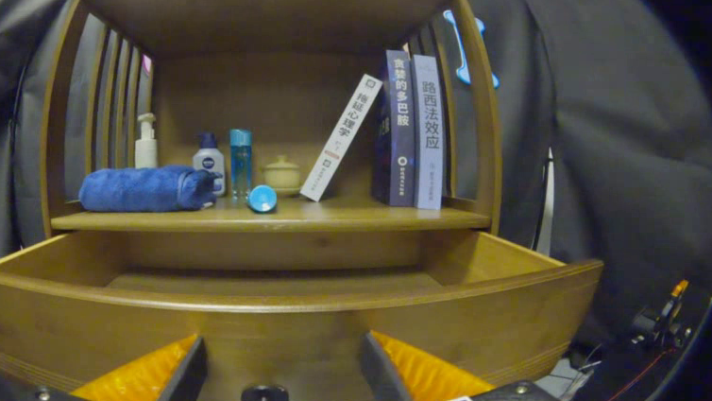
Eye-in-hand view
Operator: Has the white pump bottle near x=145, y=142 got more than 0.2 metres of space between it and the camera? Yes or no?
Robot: yes
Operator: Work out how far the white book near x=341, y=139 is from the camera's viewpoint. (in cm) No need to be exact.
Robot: about 49 centimetres
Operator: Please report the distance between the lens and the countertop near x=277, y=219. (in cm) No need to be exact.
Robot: about 31 centimetres
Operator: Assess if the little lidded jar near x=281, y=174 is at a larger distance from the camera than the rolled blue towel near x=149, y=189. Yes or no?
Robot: yes
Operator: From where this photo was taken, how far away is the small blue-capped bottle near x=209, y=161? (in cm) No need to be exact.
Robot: about 53 centimetres
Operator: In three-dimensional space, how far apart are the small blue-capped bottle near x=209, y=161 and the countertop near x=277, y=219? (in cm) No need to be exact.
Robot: about 32 centimetres
